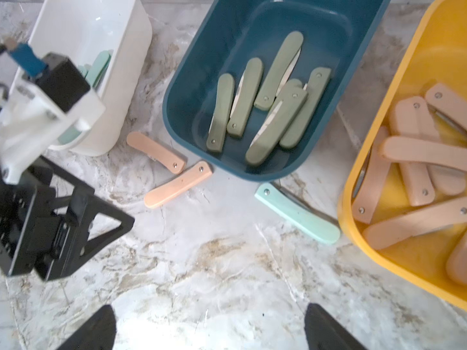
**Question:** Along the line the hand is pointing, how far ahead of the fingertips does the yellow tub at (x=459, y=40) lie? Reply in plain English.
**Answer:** Along the tool axis, the yellow tub at (x=459, y=40) sits beyond the tool tip by 19.8 cm.

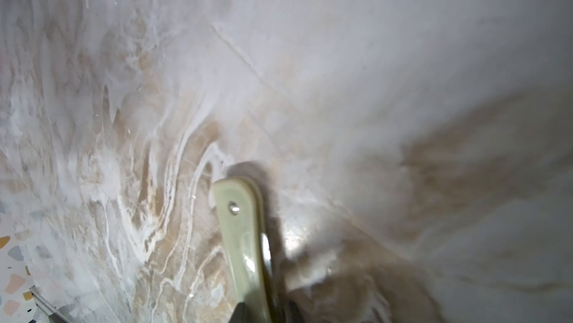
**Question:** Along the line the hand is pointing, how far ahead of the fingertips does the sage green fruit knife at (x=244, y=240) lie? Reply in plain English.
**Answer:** Along the tool axis, the sage green fruit knife at (x=244, y=240) sits beyond the tool tip by 0.9 cm.

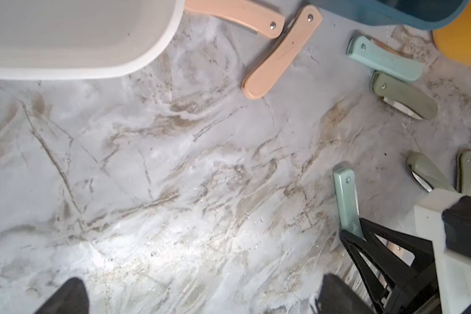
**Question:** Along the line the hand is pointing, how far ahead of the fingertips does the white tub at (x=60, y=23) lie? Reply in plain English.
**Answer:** Along the tool axis, the white tub at (x=60, y=23) sits beyond the tool tip by 15.6 cm.

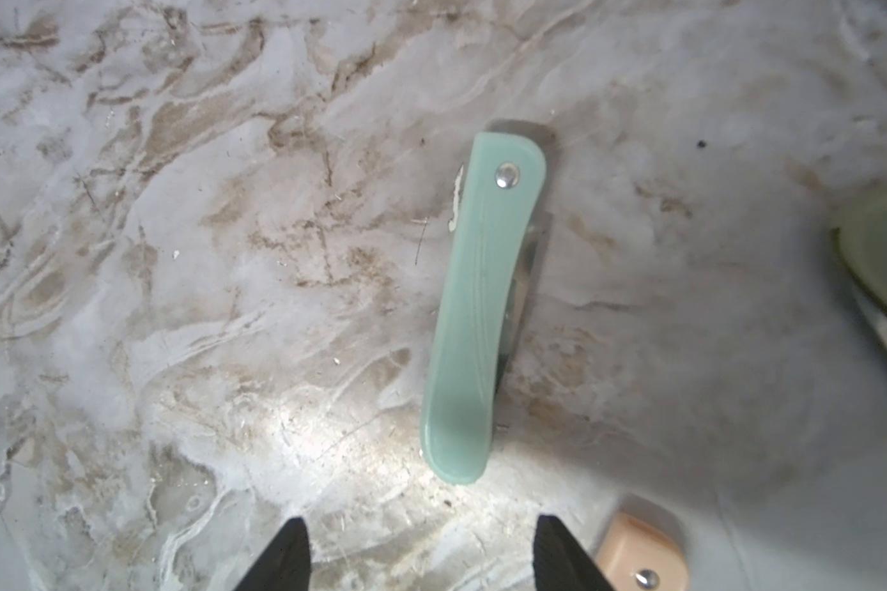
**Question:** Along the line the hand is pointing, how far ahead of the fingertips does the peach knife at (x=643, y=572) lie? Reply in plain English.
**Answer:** Along the tool axis, the peach knife at (x=643, y=572) sits beyond the tool tip by 1.2 cm.

